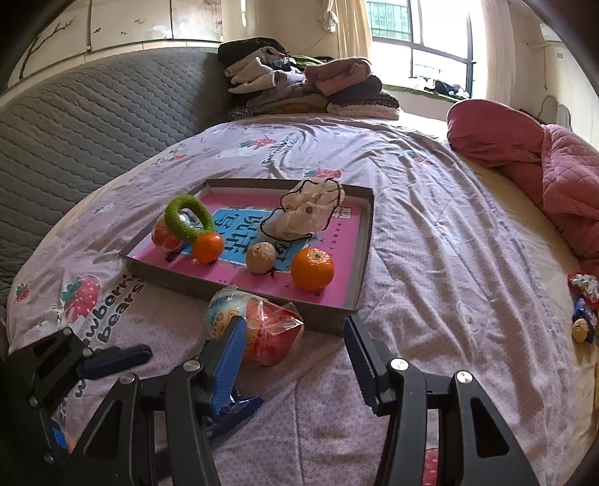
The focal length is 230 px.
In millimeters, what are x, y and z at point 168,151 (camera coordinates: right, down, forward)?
(-489, -419, 701)

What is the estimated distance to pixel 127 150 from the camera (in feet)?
2.117

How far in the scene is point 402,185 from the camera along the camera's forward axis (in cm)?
38.1

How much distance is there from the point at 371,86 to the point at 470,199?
3.087 ft

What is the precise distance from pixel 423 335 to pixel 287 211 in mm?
208

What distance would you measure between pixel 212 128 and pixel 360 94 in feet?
2.457

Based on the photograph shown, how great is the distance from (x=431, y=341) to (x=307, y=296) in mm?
123

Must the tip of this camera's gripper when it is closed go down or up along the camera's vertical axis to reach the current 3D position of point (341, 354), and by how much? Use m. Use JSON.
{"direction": "down", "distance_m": 0.038}

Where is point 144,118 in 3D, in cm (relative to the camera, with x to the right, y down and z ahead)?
(-65.2, -61.2, 67.6)

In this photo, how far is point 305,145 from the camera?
55.7 cm

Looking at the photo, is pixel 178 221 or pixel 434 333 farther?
pixel 178 221

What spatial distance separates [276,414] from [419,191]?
400 millimetres

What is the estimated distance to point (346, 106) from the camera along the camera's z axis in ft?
3.157

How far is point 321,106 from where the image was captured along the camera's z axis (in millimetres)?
1042

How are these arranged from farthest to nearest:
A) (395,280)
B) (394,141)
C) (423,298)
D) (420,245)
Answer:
(394,141), (420,245), (395,280), (423,298)

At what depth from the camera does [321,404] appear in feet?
0.461

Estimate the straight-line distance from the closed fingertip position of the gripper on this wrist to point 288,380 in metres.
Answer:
0.060

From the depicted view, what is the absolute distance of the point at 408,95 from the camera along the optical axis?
187.7 centimetres

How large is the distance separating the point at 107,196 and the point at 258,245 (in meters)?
0.562

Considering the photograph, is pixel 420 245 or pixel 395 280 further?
pixel 420 245

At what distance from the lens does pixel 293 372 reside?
0.531 ft

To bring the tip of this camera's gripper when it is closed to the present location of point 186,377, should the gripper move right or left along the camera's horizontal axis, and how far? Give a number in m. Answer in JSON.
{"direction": "left", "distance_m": 0.041}

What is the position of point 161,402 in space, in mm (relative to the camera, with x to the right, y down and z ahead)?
(-49, 51, 61)

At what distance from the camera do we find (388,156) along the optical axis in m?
0.486

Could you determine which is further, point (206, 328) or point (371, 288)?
point (371, 288)

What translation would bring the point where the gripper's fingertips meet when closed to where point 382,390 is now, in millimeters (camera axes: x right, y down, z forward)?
(29, 9, -61)

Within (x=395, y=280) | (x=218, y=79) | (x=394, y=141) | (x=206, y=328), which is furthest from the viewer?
(x=218, y=79)
